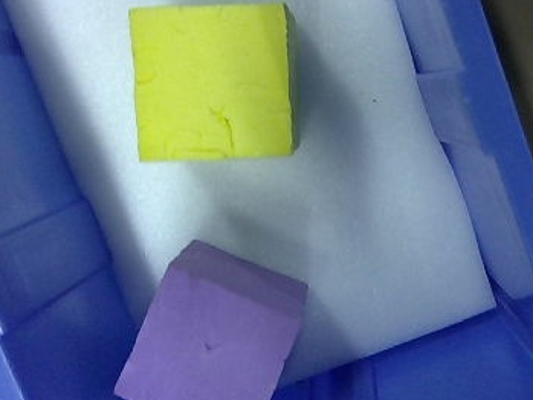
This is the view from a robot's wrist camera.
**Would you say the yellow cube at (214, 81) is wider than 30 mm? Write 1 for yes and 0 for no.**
1

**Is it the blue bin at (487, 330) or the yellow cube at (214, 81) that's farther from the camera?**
It would be the blue bin.

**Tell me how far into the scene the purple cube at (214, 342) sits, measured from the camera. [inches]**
Roughly 11.2 in from the viewpoint.

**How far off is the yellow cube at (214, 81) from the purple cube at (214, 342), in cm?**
10.4 cm or so.

